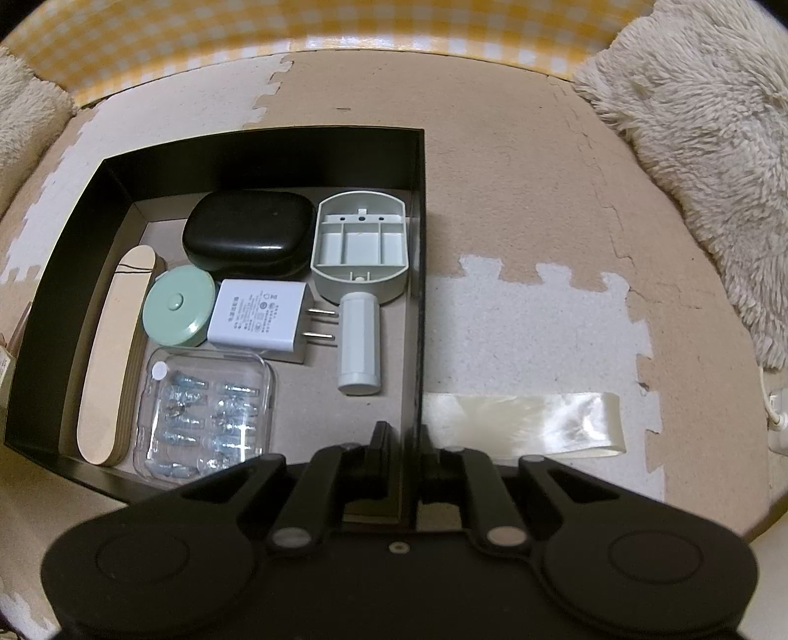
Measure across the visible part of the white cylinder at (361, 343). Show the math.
True span ≈ 1.9 cm
Edge pixels: (338, 343), (380, 343)
Span in the image = 380 - 338 = 42 px
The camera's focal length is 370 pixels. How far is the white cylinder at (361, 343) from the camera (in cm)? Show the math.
Depth = focal length * true span / span in the image = 370 * 1.9 / 42 = 16.7 cm
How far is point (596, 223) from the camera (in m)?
0.231
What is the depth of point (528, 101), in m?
0.285
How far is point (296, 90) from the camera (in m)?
0.275
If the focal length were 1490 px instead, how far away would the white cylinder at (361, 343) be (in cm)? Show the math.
Depth = focal length * true span / span in the image = 1490 * 1.9 / 42 = 67.4 cm
